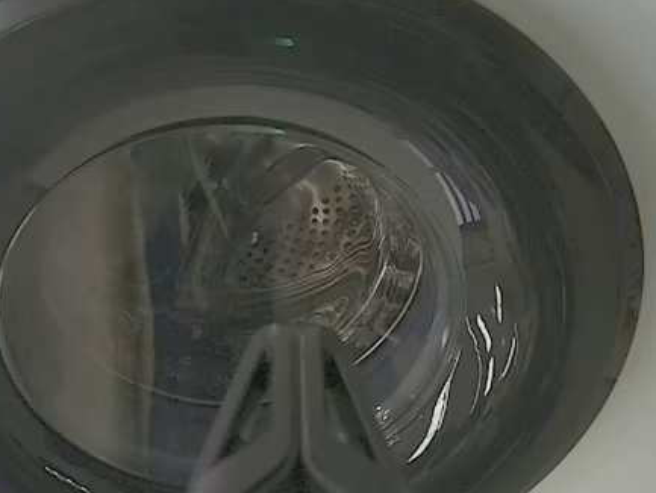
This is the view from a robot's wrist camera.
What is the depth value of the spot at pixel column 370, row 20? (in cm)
33.1
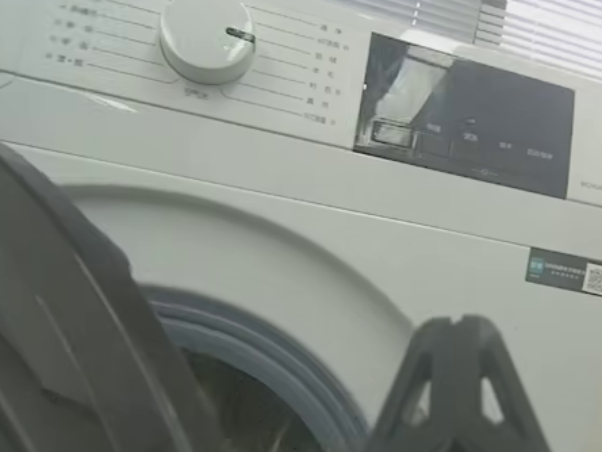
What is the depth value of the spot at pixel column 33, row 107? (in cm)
41.2
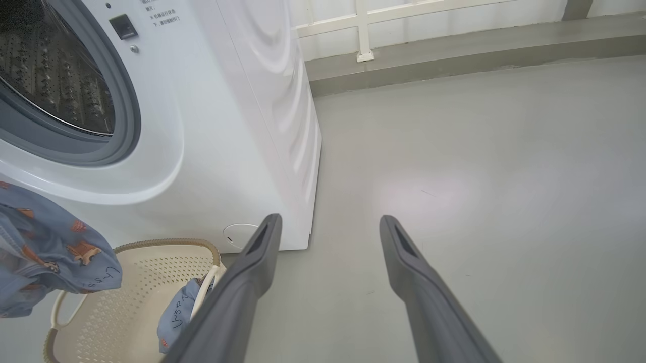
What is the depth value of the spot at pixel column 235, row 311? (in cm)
6.3
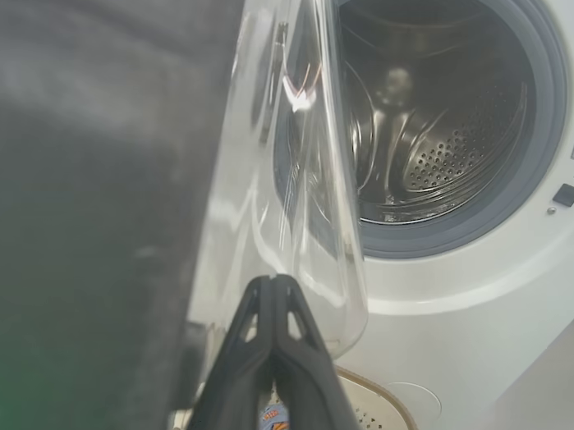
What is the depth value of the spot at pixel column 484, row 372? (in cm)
55.2
